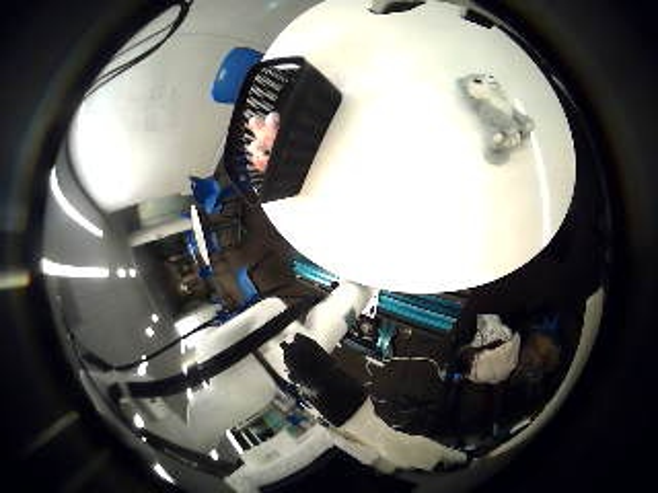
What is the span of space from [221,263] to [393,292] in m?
5.157

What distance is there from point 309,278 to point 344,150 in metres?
0.477

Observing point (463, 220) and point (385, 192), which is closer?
point (463, 220)

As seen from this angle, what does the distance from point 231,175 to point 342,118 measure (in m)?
0.378

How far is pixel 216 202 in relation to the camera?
84.2 centimetres

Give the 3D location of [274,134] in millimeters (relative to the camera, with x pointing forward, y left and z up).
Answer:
(374, 149, 310)

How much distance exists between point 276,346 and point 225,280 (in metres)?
5.358

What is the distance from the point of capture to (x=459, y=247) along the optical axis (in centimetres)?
23.0

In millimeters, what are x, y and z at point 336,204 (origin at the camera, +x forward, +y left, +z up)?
(375, -23, 94)

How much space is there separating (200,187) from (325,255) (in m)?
1.976

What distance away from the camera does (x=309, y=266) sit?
0.592 metres

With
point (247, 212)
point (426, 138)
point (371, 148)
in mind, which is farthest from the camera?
point (247, 212)

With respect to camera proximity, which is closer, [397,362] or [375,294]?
[375,294]

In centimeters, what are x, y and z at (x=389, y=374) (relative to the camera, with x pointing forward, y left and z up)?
(130.5, -70.2, -148.2)

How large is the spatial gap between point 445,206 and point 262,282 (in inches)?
112.27

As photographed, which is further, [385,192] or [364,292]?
[364,292]

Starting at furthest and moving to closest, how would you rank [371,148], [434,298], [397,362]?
1. [397,362]
2. [434,298]
3. [371,148]

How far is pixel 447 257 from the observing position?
0.249 m

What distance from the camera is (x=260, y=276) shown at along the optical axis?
2.593 metres

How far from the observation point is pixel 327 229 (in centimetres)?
41.1

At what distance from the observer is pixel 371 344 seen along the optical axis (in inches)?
26.60

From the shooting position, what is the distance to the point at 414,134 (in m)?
0.225

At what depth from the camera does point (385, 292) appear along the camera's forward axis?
419 mm
